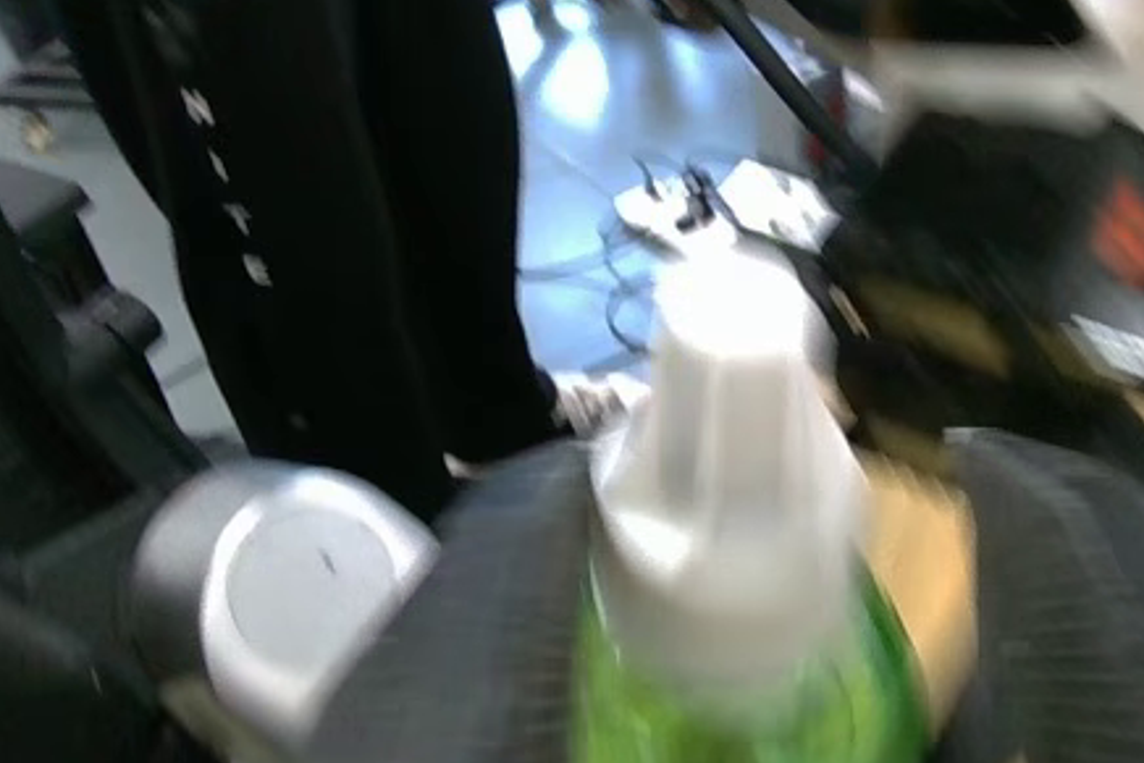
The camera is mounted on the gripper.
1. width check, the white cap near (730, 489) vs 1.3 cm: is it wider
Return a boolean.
true
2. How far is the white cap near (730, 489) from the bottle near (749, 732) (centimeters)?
3.1
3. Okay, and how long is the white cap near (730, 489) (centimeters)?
4.1
